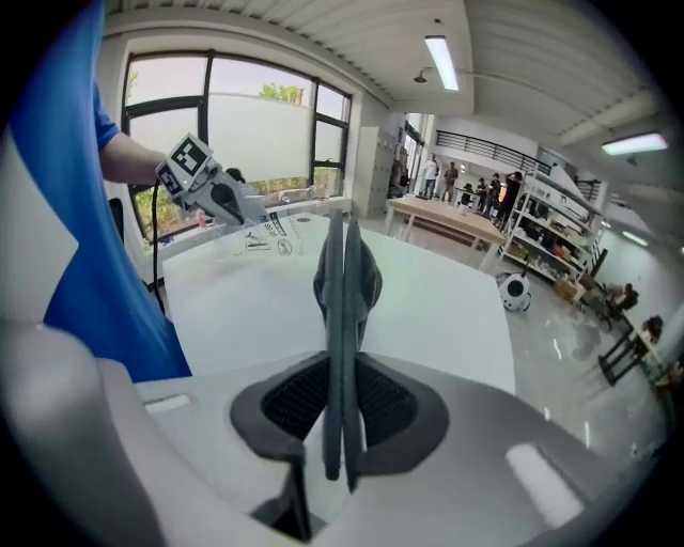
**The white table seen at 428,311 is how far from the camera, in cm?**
Approximately 27 cm.

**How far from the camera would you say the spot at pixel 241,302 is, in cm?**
Roughly 24 cm.

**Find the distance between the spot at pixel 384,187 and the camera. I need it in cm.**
336 cm or so.

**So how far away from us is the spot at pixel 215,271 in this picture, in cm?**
That's 30 cm.

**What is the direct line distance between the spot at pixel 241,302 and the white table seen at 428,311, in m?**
That's roughly 0.33 m.

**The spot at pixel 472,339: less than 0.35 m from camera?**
Yes

